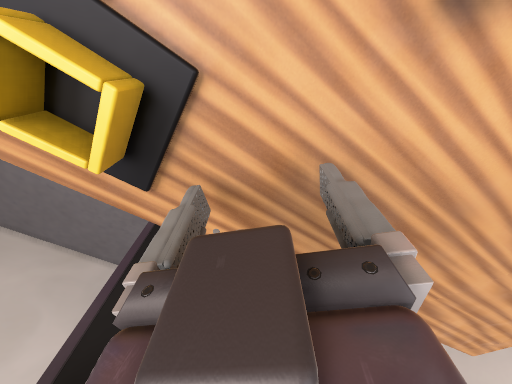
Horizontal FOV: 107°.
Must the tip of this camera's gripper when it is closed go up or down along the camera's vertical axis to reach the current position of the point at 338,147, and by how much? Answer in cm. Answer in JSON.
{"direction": "up", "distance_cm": 3.6}

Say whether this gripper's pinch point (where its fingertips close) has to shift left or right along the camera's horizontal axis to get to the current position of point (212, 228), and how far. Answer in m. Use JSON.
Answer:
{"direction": "left", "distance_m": 0.054}

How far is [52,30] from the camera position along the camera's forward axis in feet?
0.361

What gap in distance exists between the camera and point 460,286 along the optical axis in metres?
0.279

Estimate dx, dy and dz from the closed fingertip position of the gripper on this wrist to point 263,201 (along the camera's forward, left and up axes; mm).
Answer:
(39, -4, -12)

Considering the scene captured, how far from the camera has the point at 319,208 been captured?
201mm

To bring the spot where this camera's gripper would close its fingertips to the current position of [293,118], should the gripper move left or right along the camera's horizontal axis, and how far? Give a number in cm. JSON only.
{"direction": "right", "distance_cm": 2.6}

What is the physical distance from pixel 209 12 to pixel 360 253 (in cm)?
15.4

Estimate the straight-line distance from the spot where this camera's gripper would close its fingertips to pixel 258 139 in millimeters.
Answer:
42

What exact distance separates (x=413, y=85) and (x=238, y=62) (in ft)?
0.411

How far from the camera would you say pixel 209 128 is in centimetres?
15.6

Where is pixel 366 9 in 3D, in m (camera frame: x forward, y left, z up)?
(0.115, -0.066, 0.110)

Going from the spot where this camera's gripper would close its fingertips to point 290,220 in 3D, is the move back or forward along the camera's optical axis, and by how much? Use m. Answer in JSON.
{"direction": "forward", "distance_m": 0.053}

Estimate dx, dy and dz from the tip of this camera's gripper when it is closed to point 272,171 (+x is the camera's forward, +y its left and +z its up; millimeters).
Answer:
(19, -11, 17)

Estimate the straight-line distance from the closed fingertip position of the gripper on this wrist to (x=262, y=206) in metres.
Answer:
0.046

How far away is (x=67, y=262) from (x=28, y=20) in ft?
5.936

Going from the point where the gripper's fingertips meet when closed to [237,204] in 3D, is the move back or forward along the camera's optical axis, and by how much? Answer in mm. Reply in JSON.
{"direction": "forward", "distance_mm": 42}

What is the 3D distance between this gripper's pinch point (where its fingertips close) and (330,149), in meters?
0.069

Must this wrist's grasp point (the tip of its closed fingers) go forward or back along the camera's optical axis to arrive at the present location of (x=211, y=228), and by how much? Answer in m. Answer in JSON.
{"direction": "forward", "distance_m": 0.062}

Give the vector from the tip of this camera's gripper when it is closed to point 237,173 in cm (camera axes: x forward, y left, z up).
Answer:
(2.1, 2.1, 1.5)
